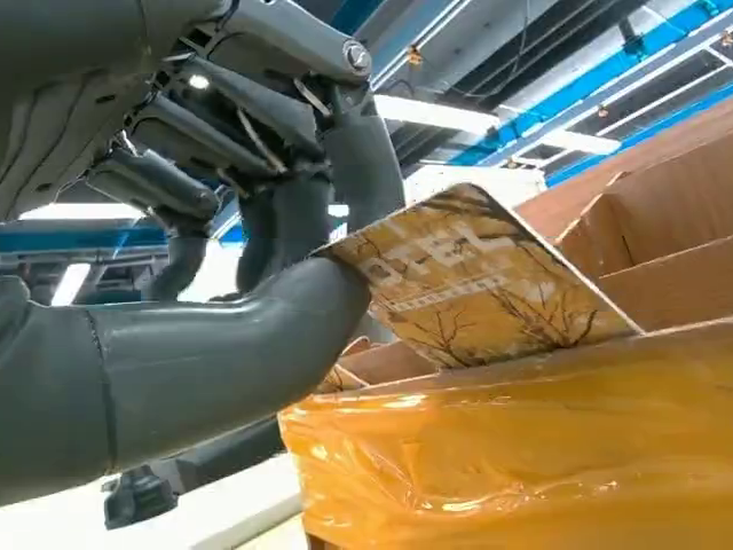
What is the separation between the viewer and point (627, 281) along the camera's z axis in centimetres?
12.0

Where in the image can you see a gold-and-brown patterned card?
(472, 285)

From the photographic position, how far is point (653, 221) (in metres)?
0.20

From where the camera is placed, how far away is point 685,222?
19.6 cm

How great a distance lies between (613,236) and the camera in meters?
0.21

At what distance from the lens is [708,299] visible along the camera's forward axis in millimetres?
111

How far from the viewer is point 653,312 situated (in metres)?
0.12

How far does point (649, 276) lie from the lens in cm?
11.7

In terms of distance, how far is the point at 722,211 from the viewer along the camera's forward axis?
187 mm

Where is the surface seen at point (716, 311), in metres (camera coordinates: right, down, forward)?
(0.075, 0.008, 0.111)
